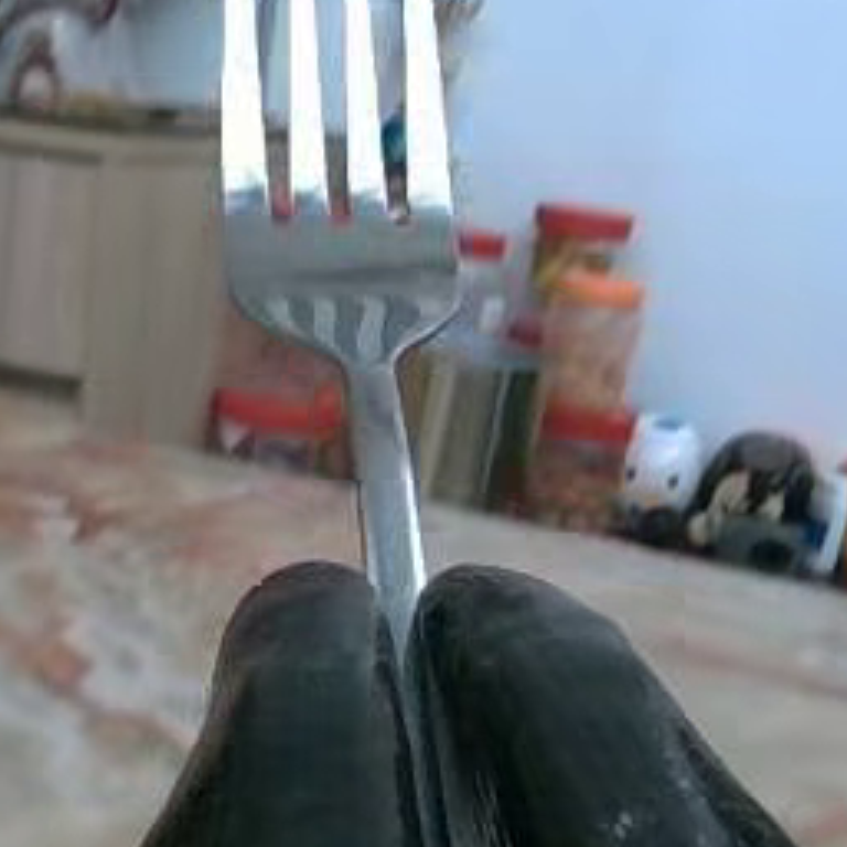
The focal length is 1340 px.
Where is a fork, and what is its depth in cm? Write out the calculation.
Pixel: (352, 282)
Edge pixels: (231, 289), (459, 275)
Apparent size = √((459 − 231)² + (289 − 275)²) = 228 px
Physical size ≈ 2.2 cm
Depth = focal length × physical size / apparent size = 1340 × 2.2 / 228 = 12.9 cm
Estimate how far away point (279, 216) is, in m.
0.132
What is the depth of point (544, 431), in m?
1.356
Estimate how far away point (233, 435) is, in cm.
125.0
